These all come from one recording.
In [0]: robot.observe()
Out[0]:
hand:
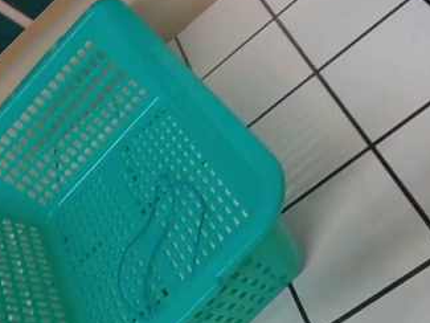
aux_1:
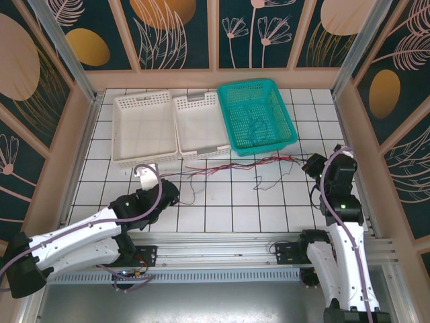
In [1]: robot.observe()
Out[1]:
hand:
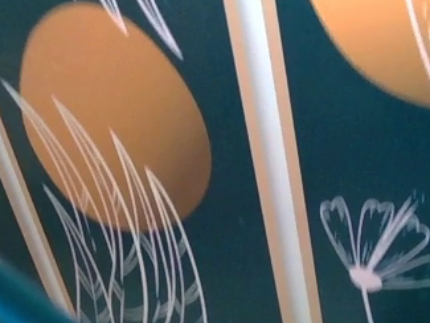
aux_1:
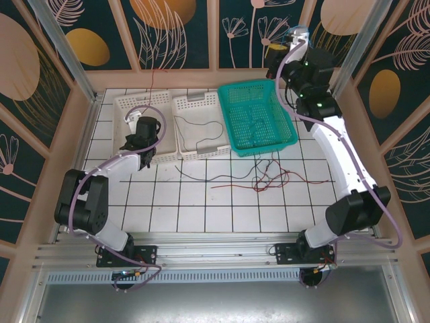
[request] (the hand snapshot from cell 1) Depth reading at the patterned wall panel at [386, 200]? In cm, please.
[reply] Depth: 40.1 centimeters.
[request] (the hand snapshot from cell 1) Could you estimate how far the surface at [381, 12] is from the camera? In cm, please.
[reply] I'd estimate 35.5 centimeters.
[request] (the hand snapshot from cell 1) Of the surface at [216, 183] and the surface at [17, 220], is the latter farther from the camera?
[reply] yep
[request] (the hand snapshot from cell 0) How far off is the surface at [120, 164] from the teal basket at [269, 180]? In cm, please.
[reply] The distance is about 30.2 centimeters.
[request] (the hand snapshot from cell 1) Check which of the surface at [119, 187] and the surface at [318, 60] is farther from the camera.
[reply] The surface at [119, 187] sits farther back.
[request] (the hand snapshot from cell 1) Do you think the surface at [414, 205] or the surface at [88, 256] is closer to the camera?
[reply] Should be the surface at [414, 205].
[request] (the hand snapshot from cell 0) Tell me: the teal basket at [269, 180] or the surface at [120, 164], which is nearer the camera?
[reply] The teal basket at [269, 180] sits closer.
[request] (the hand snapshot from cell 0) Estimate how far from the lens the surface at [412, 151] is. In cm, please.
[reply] Estimated at 34.7 centimeters.
